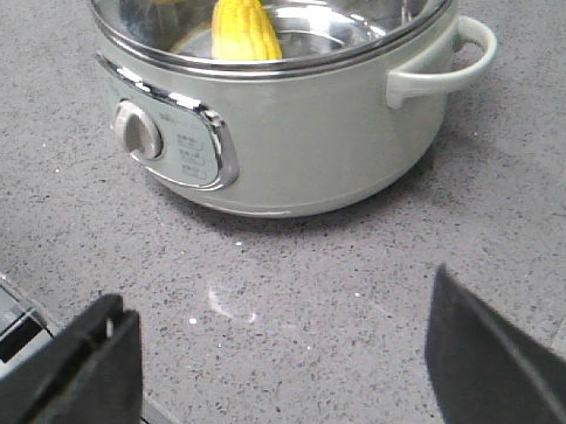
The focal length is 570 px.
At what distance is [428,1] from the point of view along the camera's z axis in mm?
333

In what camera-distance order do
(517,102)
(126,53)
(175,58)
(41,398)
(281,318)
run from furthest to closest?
(517,102) > (281,318) > (126,53) > (175,58) > (41,398)

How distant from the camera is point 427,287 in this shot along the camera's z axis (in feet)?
1.198

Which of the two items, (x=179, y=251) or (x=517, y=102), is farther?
(x=517, y=102)

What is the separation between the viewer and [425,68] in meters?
0.322

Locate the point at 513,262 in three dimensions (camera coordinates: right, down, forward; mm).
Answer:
(146, 31, 373)

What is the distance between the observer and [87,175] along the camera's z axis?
1.472 feet

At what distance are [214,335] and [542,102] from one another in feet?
1.055

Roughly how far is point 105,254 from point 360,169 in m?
0.183

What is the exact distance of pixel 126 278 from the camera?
15.10 inches

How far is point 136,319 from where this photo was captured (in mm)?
117

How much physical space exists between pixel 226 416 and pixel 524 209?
239 mm

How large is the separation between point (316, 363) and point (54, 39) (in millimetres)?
439

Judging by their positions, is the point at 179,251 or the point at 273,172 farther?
the point at 179,251

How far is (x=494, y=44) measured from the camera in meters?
0.321

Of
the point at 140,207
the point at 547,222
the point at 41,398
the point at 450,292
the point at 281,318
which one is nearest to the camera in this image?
the point at 41,398

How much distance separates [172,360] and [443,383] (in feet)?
0.853

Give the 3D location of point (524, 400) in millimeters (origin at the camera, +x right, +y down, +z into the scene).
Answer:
(31, 24, 78)

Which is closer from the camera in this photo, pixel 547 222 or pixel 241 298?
pixel 241 298

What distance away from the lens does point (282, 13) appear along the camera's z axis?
479mm

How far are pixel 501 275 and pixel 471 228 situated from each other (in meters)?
0.038

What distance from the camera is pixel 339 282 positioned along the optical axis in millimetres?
372

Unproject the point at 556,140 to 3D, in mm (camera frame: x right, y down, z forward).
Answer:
(206, -54, 441)
